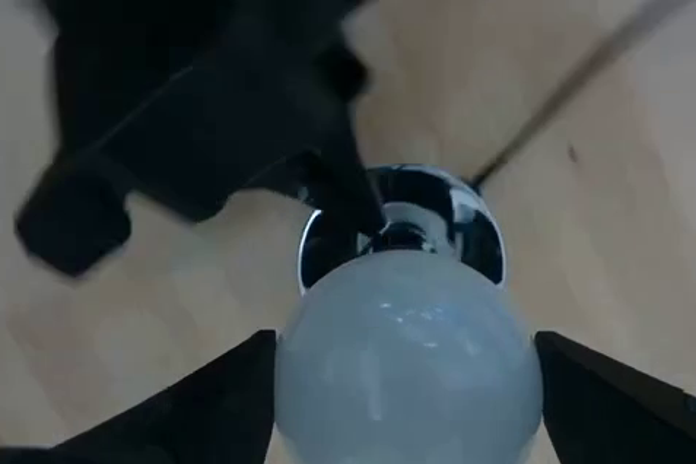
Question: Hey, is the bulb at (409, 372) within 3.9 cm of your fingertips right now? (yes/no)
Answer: yes

